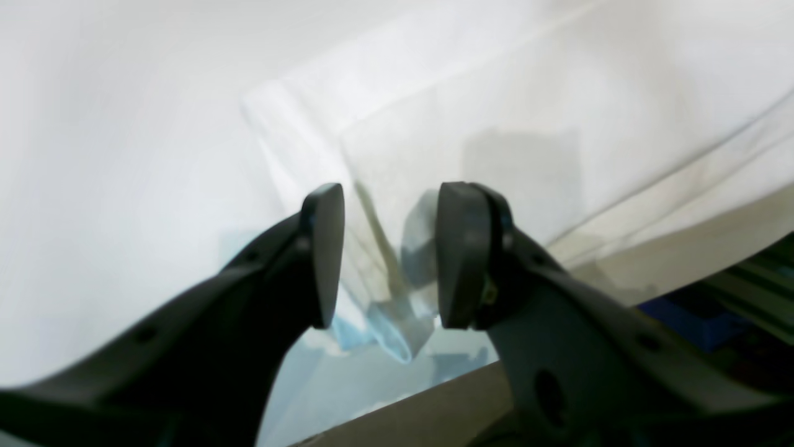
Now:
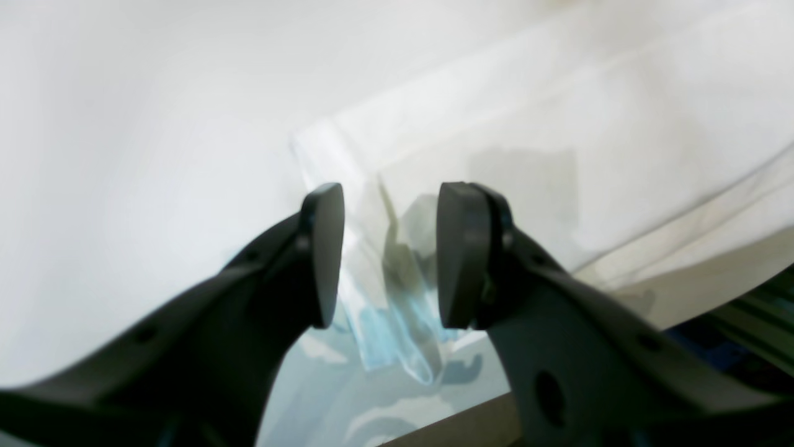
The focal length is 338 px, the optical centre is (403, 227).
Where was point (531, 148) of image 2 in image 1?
[512, 99]
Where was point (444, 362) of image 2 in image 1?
[422, 340]
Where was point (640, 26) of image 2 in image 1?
out of view
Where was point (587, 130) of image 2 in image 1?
[573, 77]
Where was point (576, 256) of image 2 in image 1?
[565, 219]
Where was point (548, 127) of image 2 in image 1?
[530, 75]
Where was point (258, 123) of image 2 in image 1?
[205, 78]
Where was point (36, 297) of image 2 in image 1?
out of view
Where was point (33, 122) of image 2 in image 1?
out of view
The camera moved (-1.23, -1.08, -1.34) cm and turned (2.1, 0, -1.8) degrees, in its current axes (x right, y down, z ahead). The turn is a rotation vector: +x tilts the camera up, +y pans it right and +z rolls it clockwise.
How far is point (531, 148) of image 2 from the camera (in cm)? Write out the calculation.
In image 1: (512, 99)
Lens distortion: small
With the camera's turn undone = (512, 99) rotated by (-2.1, 0, 1.8) degrees = (514, 116)
Disparity in y = 116 - 148 = -32 px
Pixels from centre = 116 - 227 = -111 px
Depth = (focal length · move down - pixels from centre · move ahead) / disparity = (338 · (-1.08) - (-111) · (-1.34)) / (-32) = (-365.04 - 148.74) / (-32) = -513.78 / (-32) = 16.1 cm
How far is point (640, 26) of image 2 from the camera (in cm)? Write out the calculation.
In image 1: out of view, so can't triangulate
Depth by eye ≈ 15.4 cm
